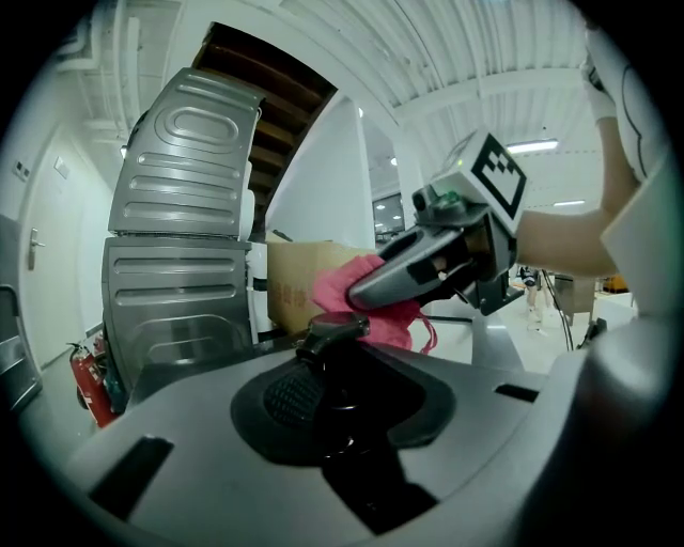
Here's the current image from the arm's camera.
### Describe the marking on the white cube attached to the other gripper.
It has a black square with a blocky white pattern inside, like a fiducial marker.

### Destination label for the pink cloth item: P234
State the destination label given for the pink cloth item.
P234

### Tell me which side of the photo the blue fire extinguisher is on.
The fire extinguisher is on the left side, but it is red, not blue.

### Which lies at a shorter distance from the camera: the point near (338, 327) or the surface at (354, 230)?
the point near (338, 327)

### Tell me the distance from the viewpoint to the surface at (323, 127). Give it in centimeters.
roughly 140.3 cm

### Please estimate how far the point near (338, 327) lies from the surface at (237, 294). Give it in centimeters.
roughly 58.5 cm

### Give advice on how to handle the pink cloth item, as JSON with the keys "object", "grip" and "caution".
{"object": "pink cloth item", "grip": "pinch a fold of the fabric gently between the fingers", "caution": "keep the loose loop from snagging on the grippers"}

